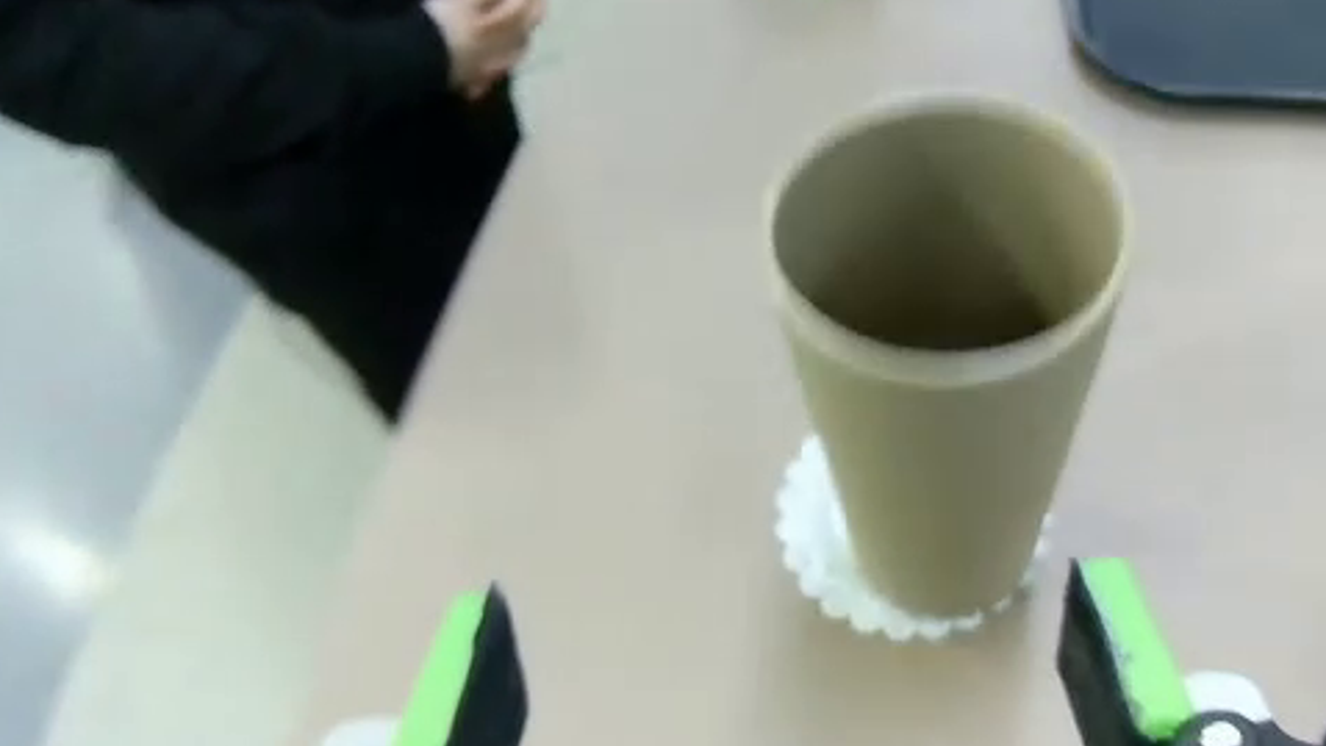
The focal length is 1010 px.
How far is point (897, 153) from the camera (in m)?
0.263
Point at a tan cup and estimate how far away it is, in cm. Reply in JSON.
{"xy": [950, 231], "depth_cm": 28.1}
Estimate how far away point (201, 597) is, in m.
1.314
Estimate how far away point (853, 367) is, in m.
0.212
